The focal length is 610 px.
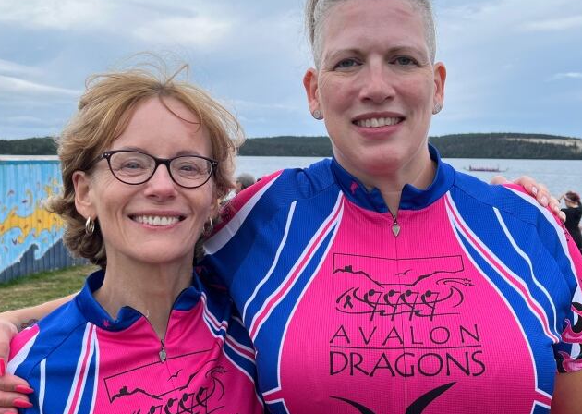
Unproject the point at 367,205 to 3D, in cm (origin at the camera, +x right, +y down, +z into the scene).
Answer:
(29, -1, 228)

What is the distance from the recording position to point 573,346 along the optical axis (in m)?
2.10

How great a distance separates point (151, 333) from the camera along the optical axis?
7.03 ft

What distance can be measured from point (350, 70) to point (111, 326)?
4.08 ft

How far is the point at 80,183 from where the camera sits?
2.31 m

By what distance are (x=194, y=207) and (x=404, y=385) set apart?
3.12 feet

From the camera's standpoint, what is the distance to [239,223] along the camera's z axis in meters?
2.49

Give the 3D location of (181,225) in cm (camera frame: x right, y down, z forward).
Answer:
(-39, 6, 219)

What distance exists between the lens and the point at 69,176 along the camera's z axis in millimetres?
2334

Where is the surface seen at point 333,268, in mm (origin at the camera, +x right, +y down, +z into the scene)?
(152, 217, 2156)

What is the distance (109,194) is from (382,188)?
1.01 m

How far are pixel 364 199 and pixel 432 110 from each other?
442 mm

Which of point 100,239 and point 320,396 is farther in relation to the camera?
point 100,239

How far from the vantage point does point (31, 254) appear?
46.9ft

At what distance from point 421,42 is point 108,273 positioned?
1.46 metres

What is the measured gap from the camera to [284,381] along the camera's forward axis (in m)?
2.04

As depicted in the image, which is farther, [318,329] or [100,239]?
[100,239]

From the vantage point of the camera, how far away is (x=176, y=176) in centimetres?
218

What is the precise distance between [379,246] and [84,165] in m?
1.13

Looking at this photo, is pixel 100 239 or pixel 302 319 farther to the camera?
pixel 100 239

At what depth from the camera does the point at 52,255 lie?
15.2m
